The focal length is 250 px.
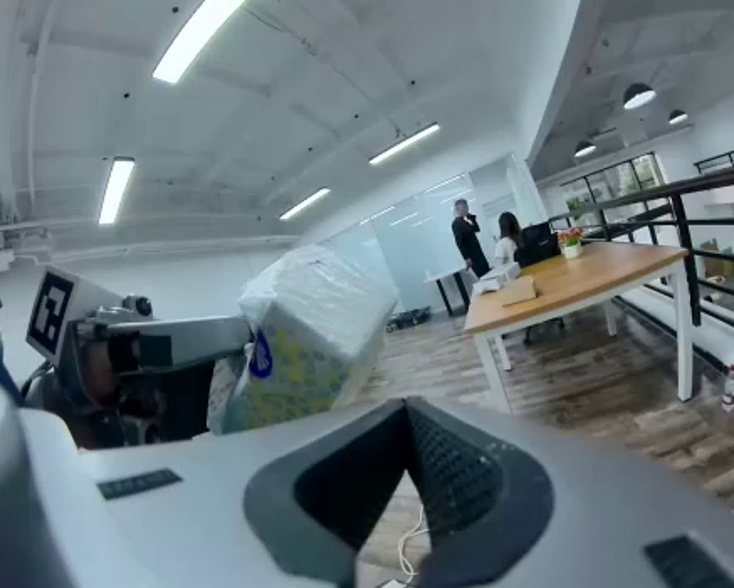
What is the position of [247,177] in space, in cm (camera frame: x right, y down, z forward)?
(-226.4, -210.8, 427.0)

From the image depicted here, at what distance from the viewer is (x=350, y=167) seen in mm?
4819

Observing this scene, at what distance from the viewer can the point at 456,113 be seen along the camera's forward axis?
3.688m

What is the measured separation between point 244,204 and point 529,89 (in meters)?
5.304

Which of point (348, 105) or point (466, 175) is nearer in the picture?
point (348, 105)

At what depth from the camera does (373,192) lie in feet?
16.034

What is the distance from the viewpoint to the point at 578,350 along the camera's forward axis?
152.7 cm

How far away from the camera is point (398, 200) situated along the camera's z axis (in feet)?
15.367

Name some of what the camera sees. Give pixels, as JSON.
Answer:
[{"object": "packet", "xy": [301, 326]}]

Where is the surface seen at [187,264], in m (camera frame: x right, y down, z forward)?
(-3.255, -0.471, 4.157)

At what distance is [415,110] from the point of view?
3.496 meters

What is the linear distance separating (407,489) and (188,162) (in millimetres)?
4679

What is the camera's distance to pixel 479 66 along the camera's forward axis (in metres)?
2.715

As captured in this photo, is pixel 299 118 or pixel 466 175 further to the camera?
pixel 466 175

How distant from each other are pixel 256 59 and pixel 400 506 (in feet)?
13.202

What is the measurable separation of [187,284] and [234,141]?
2.513 m

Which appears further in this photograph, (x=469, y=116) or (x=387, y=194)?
(x=387, y=194)

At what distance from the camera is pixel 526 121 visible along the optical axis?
263.5 centimetres
